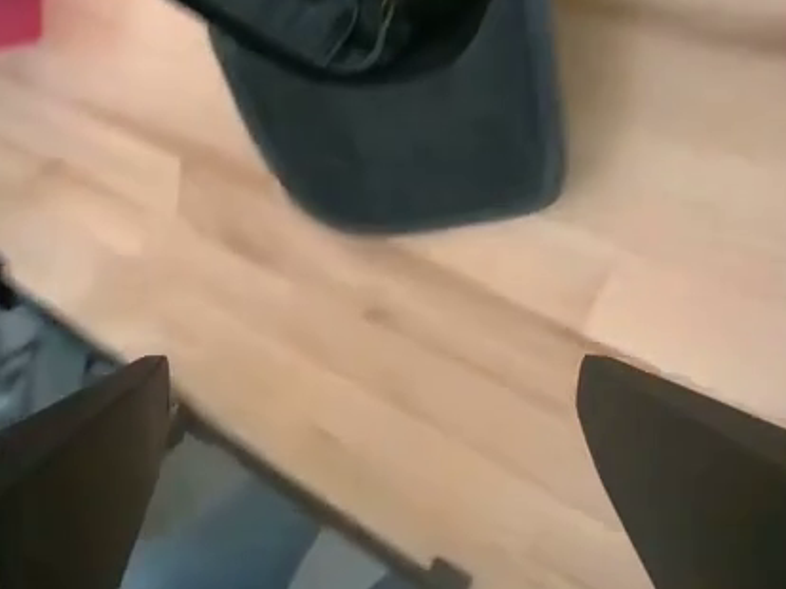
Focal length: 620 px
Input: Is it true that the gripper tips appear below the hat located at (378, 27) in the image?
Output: yes
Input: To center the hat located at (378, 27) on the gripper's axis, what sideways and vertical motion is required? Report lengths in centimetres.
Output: right by 1.5, up by 6.4
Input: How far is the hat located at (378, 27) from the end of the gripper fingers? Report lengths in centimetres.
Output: 21.6
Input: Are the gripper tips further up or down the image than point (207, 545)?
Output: up
